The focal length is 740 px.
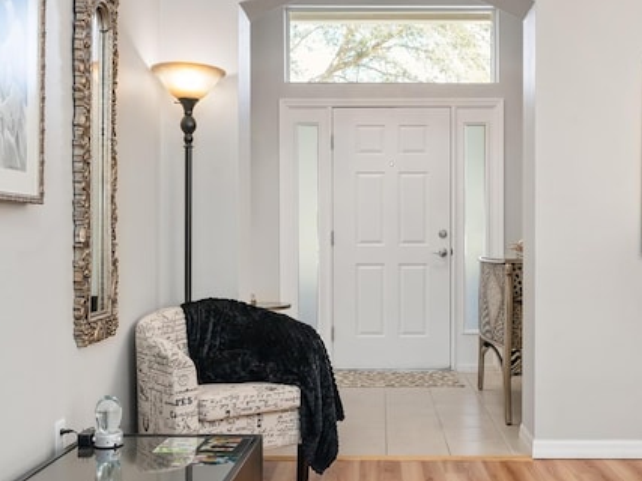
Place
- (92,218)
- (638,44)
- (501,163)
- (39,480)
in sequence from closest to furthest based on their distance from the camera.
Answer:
(39,480), (92,218), (638,44), (501,163)

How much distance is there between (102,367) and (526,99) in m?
2.24

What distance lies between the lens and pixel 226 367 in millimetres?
3127

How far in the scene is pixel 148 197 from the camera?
10.8 feet

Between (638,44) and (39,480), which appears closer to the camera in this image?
(39,480)

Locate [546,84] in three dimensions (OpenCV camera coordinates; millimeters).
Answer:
(1043, -721, 3326)

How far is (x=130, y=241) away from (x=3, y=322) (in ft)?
3.26

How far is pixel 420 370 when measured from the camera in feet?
17.9

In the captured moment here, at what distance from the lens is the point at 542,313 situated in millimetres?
3348

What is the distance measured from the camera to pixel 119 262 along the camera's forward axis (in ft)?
9.75

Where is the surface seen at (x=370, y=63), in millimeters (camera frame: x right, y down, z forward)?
(372, -1318, 5470)

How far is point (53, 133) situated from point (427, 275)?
11.6 ft

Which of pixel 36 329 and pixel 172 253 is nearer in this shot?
pixel 36 329

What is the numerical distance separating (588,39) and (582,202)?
753 mm

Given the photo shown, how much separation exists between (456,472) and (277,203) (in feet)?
9.31

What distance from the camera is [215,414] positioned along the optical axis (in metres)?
2.88

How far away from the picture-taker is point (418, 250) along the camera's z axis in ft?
18.0

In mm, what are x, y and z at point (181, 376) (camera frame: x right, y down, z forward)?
(-519, 509, 2816)

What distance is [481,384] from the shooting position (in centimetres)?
476

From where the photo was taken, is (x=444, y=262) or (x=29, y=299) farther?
(x=444, y=262)

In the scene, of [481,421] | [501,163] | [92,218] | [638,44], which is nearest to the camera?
[92,218]

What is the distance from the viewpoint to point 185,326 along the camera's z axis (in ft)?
10.5

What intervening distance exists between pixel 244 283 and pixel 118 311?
81cm
